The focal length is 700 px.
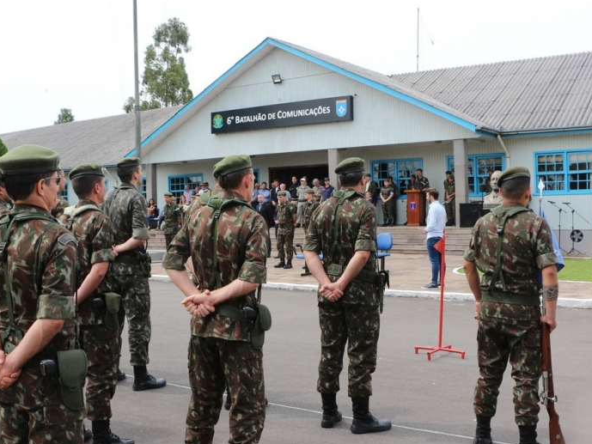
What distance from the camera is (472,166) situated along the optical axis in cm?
2401

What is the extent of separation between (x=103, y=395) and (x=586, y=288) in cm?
1015

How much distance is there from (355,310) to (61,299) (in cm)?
287

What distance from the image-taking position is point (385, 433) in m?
5.50

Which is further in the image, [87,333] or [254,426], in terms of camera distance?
[87,333]

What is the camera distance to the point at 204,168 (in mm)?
30613

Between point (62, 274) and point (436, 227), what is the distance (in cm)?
1137

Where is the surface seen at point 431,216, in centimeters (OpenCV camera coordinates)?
(265, -10, 1377)

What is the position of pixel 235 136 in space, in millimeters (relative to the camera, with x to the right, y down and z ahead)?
(-2326, -3316, 27174)

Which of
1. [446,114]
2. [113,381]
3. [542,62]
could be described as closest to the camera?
[113,381]

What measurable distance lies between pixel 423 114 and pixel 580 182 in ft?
17.3

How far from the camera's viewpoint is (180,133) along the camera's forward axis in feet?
94.3

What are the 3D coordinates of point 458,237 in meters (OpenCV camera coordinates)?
(4.91, 0.47, 21.31)

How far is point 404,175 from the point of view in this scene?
25980 millimetres

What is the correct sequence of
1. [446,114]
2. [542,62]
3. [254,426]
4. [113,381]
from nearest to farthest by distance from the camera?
[254,426], [113,381], [446,114], [542,62]

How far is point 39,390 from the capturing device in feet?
10.0

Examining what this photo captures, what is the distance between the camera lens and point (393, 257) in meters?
21.0

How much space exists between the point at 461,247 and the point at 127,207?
15910 mm

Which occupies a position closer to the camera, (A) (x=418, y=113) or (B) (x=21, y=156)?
(B) (x=21, y=156)

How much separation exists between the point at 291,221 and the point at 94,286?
1205 cm

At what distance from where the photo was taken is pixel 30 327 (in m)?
3.04

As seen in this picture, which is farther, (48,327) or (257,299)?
(257,299)

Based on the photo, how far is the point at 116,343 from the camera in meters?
5.30
